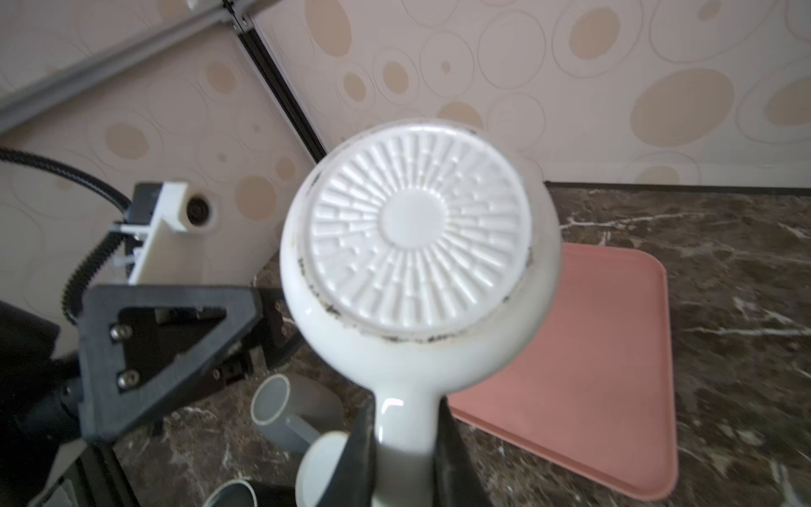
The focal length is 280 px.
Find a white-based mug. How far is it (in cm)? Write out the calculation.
Position in the image: (420, 247)
Edges: (283, 230), (504, 365)
Size in the image = √((504 - 283)² + (365 - 230)²) = 259 px
Physical size ≈ 7.7 cm
Depth = focal length · physical size / size in the image = 280 · 7.7 / 259 = 8.3 cm
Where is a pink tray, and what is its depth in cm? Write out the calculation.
Position in the image: (578, 402)
Edges: (553, 461), (646, 254)
Size in the image = √((646 - 553)² + (461 - 254)²) = 227 px
Physical size ≈ 27.1 cm
Depth = focal length · physical size / size in the image = 280 · 27.1 / 227 = 33.4 cm
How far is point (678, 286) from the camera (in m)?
0.347
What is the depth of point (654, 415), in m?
0.280
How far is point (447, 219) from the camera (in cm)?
9.0
